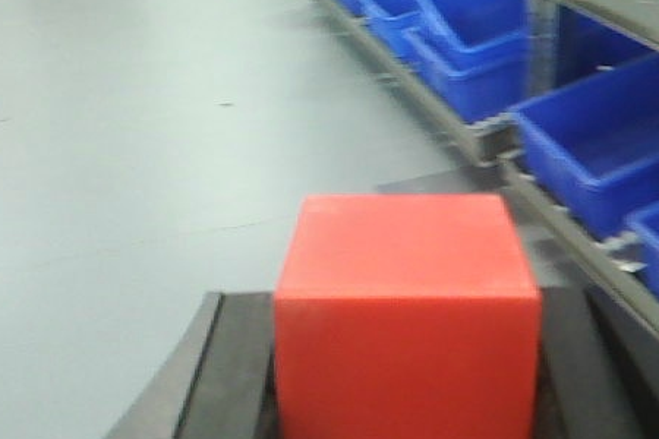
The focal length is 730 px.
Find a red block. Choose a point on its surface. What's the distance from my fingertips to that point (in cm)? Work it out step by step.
Where the fingertips would meet: at (401, 324), depth: about 12.0 cm
Red block: at (409, 299), depth: about 9.2 cm
Ahead = object depth - fingertip depth = 9.2 - 12.0 = -2.8 cm
Right of the fingertips: about 0.1 cm
Down from the fingertips: about -1.0 cm
Straight-line distance = sqrt(ahead^2 + right^2 + down^2) = sqrt((-2.8)^2 + 0.1^2 + (-1.0)^2) = 3.0 cm
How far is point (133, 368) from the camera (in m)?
1.494
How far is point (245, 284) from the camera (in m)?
1.699
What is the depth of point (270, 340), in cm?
10.8
